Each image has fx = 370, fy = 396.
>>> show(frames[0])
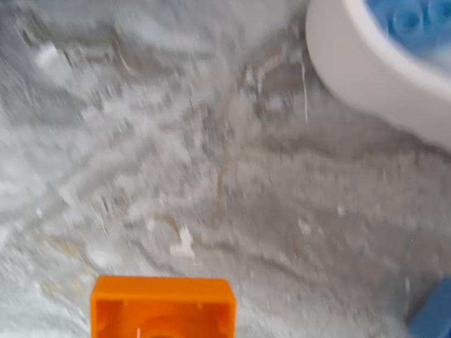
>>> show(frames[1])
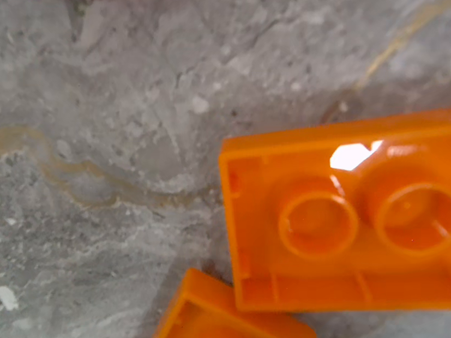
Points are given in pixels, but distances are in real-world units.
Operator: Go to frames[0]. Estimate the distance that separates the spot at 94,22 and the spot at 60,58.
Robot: It comes to 2.6 cm.
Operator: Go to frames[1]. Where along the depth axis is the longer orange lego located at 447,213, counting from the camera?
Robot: Close to 7.0 cm.
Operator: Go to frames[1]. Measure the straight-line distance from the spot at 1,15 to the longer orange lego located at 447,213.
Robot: 9.2 cm
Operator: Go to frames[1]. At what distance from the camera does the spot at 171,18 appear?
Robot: It's roughly 7.1 cm from the lens.
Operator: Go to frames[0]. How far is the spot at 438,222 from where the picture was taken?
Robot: 20.2 cm.
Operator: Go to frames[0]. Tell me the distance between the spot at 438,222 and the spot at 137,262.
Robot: Around 14.9 cm, point to point.
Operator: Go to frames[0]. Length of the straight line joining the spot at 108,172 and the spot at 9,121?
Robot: ~6.0 cm
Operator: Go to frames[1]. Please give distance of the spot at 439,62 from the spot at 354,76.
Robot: I'd say 1.3 cm.
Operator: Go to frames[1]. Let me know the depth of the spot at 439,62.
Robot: I'd say 7.3 cm.
